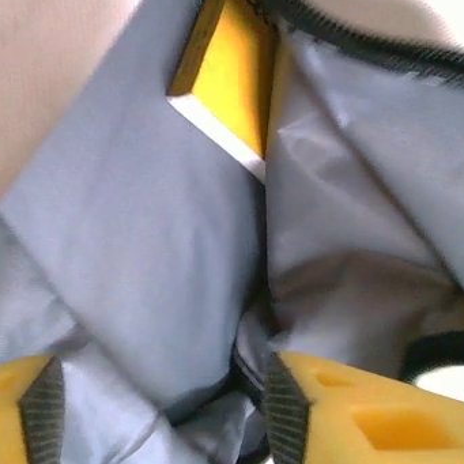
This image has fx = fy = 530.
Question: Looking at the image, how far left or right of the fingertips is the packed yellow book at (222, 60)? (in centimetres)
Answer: right 2.3cm

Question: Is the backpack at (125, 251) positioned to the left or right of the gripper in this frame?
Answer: left

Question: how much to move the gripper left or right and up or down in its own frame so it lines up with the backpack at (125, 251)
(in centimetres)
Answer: left 1.3cm and down 3.6cm

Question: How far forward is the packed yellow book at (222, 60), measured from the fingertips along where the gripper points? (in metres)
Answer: 0.136m

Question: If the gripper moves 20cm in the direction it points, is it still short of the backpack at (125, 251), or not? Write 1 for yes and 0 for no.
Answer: 0

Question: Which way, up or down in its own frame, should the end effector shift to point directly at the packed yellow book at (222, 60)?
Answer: up

